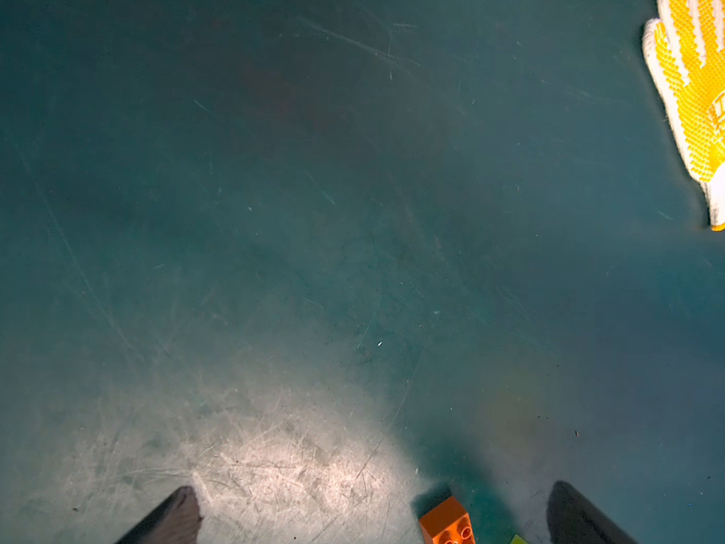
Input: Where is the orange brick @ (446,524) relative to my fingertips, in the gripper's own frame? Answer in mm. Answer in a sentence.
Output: In the gripper frame, the offset from the fingertips to the orange brick @ (446,524) is 51 millimeters right, 161 millimeters down and 83 millimeters forward.
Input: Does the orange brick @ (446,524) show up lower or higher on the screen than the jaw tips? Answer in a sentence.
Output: The orange brick @ (446,524) is lower in the photo.
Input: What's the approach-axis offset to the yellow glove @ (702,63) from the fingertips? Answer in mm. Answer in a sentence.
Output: Along the gripper's pointing direction, the yellow glove @ (702,63) lies ahead of the fingertips by 269 millimeters.
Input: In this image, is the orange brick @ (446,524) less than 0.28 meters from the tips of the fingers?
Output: Yes
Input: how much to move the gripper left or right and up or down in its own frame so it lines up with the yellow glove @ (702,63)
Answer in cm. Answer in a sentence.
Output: To center the yellow glove @ (702,63) on the tool axis, the gripper moves 27.0 centimeters right and 11.0 centimeters up.
